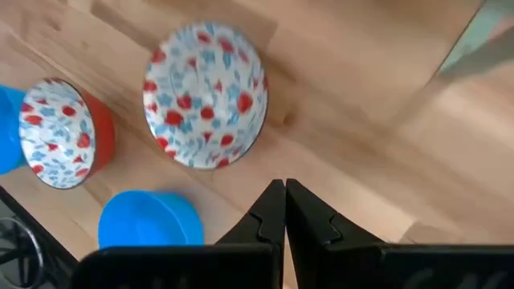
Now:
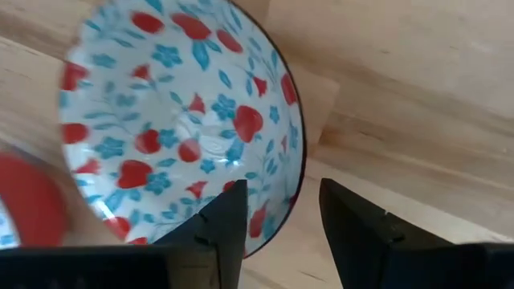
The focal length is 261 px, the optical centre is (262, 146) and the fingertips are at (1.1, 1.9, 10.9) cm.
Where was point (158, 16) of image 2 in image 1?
[210, 36]
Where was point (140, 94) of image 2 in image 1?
[187, 74]
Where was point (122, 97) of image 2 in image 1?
[177, 74]
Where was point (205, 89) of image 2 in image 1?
[224, 79]
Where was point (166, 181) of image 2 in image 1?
[190, 126]
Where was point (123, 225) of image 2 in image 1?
[162, 143]
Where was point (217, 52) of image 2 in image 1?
[235, 60]
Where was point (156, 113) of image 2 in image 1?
[193, 87]
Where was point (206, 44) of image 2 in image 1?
[231, 54]
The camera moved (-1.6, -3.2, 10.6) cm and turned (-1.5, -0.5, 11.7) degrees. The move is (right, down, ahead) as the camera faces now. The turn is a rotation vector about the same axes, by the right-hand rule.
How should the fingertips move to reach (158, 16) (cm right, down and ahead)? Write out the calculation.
Match in image 1: (210, 36)
Lens distortion: small
With the camera's turn undone = (210, 36) rotated by (1.5, 0.5, -11.7) degrees = (190, 41)
Parallax in x = 190 - 158 = 32 px
Pixels from centre = 190 - 262 = -72 px
Depth = (focal length * move right - pixels from centre * move ahead) / parallax = (261 * (-1.6) - (-72) * 10.6) / 32 = (-417.6 - (-763.2)) / 32 = 345.6 / 32 = 10.8 cm
Right of the camera = (x - centre x) * depth / focal length = (158 - 262) * 10.8 / 261 = -4.3 cm
Down from the camera = (y - centre y) * depth / focal length = (16 - 146) * 10.8 / 261 = -5.4 cm
From the fingertips = (right, down, depth) - fingertips = (-4.3, -5.4, 10.8) - (1.1, 1.9, 10.9) = (-5.4, -7.3, -0.1) cm
Between the fingers? no
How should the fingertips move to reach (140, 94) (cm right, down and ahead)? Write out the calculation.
Match in image 1: (187, 74)
Lens distortion: small
With the camera's turn undone = (187, 74) rotated by (1.5, 0.5, -11.7) degrees = (175, 83)
Parallax in x = 175 - 140 = 35 px
Pixels from centre = 175 - 262 = -87 px
Depth = (focal length * move right - pixels from centre * move ahead) / parallax = (261 * (-1.6) - (-87) * 10.6) / 35 = (-417.6 - (-922.2)) / 35 = 504.6 / 35 = 14.4 cm
Right of the camera = (x - centre x) * depth / focal length = (140 - 262) * 14.4 / 261 = -6.7 cm
Down from the camera = (y - centre y) * depth / focal length = (94 - 146) * 14.4 / 261 = -2.9 cm
From the fingertips = (right, down, depth) - fingertips = (-6.7, -2.9, 14.4) - (1.1, 1.9, 10.9) = (-7.8, -4.8, 3.5) cm
Between the fingers? no
